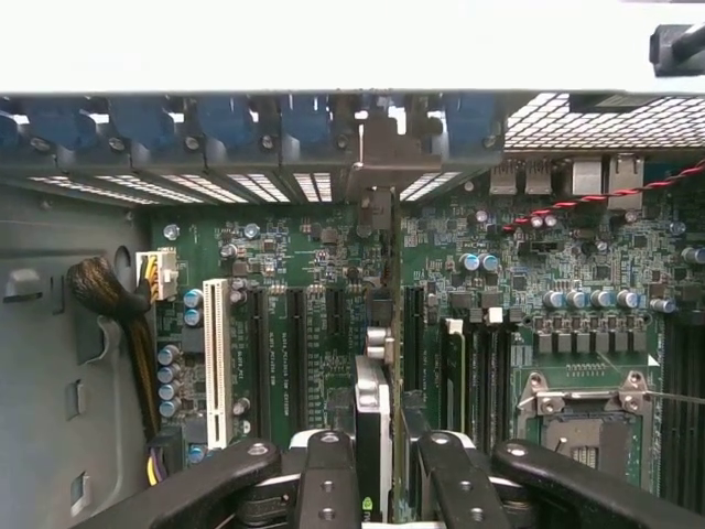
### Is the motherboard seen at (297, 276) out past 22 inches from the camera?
No.

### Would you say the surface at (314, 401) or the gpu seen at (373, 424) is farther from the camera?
The surface at (314, 401).

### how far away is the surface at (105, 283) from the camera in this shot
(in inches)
Roughly 6.3 inches.

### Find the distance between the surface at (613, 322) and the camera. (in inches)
Roughly 9.2 inches.

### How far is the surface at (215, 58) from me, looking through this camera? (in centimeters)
Roughly 7.7 centimeters.

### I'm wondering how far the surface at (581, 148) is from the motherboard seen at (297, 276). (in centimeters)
Roughly 14.8 centimeters.

